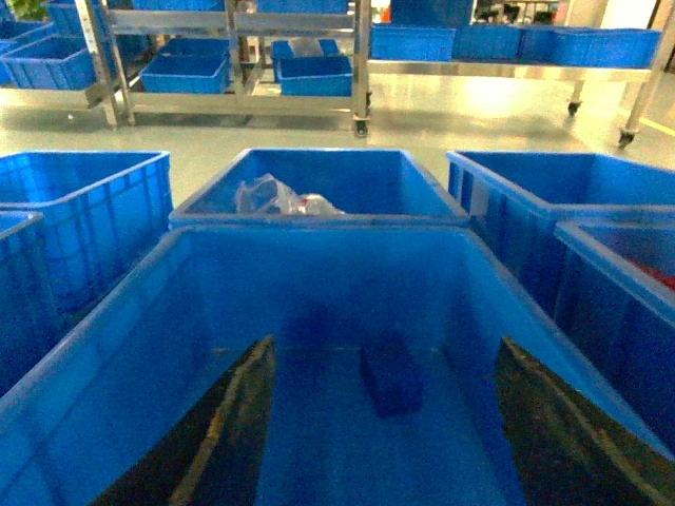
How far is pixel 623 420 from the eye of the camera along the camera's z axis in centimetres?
21.7

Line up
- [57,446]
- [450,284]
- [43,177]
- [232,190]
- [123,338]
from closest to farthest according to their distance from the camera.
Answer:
[57,446], [123,338], [450,284], [232,190], [43,177]

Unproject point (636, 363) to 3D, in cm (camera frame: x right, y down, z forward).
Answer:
(24.6, 8.7, 35.7)

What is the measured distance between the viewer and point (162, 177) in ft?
2.847

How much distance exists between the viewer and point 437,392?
44.9 centimetres

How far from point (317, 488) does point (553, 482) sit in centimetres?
32.7

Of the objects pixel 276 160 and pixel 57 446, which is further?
pixel 276 160

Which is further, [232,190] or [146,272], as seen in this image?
[232,190]

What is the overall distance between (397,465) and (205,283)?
279 mm

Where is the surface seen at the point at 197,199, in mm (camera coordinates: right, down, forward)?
(-194, -81, 551)

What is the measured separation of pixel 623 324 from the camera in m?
0.369

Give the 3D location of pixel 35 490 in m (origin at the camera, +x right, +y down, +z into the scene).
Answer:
(-0.165, 0.122, 0.223)

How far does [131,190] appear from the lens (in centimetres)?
73.4

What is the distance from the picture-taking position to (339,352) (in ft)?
1.660

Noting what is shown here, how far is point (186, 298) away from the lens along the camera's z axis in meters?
0.444

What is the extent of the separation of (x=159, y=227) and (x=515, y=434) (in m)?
0.869

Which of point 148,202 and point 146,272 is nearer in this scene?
point 146,272

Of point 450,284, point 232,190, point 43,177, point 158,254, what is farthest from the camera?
point 43,177

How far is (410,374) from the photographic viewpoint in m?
0.404

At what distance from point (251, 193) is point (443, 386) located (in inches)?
17.89

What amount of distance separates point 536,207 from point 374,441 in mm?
332

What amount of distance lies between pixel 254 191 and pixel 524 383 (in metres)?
0.682

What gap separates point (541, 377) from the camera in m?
0.082
